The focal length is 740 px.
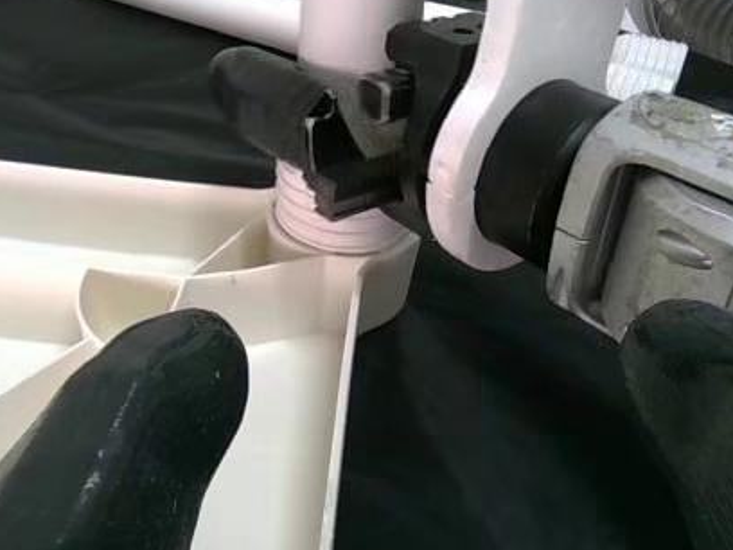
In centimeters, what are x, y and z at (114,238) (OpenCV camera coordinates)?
(-9.8, -1.4, 28.8)

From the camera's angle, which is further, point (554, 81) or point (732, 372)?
point (554, 81)

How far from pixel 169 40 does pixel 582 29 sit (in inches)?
14.60

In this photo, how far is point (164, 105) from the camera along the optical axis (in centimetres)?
41.0

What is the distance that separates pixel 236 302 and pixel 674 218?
152mm

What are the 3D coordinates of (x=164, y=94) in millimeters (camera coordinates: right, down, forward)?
(-115, -103, 420)

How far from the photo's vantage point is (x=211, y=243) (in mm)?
288

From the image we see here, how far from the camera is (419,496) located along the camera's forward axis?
232 millimetres

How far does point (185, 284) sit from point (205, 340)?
0.526 ft

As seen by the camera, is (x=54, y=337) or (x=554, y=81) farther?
(x=54, y=337)

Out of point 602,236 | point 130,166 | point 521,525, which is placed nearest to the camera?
point 602,236

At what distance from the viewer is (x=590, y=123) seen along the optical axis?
165 mm

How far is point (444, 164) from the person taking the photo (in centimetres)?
18.3

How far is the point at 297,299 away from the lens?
0.260m

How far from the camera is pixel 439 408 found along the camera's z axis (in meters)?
0.263

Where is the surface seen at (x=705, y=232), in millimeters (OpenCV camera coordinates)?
(66, -8, 142)

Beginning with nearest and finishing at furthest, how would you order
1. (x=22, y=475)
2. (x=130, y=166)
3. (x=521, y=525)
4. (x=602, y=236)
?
(x=22, y=475) → (x=602, y=236) → (x=521, y=525) → (x=130, y=166)

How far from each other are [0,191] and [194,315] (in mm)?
219

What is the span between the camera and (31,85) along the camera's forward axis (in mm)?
425

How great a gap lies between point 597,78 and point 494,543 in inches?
5.41

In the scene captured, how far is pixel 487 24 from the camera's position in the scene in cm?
17.3

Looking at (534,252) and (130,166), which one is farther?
(130,166)

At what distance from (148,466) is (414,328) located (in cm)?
22.9
